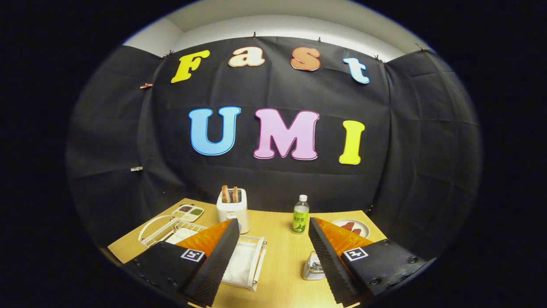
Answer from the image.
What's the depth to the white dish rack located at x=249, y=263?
320 mm

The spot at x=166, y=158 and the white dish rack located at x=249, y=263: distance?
847 mm

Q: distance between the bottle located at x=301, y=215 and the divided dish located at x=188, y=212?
543 mm

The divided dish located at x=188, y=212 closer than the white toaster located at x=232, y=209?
nope

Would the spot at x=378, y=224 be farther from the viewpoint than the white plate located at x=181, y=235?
yep

